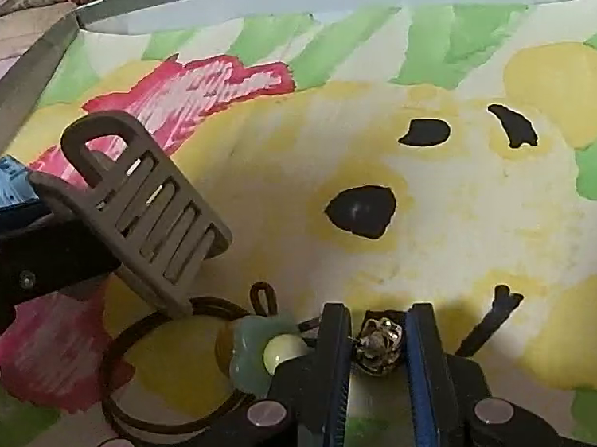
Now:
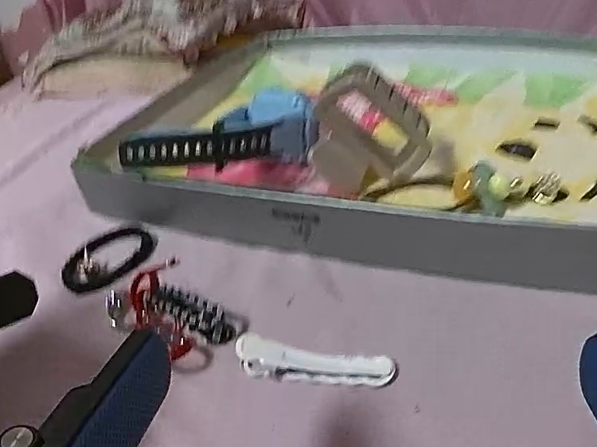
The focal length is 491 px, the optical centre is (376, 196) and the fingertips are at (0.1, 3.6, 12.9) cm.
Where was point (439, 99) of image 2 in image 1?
[270, 78]
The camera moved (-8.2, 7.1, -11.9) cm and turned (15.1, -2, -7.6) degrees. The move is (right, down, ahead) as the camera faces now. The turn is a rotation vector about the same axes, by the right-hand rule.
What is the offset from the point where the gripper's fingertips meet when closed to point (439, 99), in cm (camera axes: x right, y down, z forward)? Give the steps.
Match in image 1: (270, 78)
Lens distortion: small
Corrected for the turn = (270, 78) rotated by (-15.1, 2, 7.6) degrees = (298, 198)
Parallax in x = 298 − 439 = -141 px
Pixels from centre = 298 − 376 = -78 px
Depth = (focal length × move right − pixels from centre × move ahead) / parallax = (491 × (-8.2) − (-78) × (-11.9)) / (-141) = (-4026.2 − 928.2) / (-141) = -4954.4 / (-141) = 35.1 cm
Right of the camera ≈ 4.7 cm
Down from the camera ≈ -7.2 cm
Offset = (right, down, depth) − fingertips = (4.7, -7.2, 35.1) − (0.1, 3.6, 12.9) = (4.6, -10.8, 22.2) cm
If I closed now, would that point be between the fingertips? no
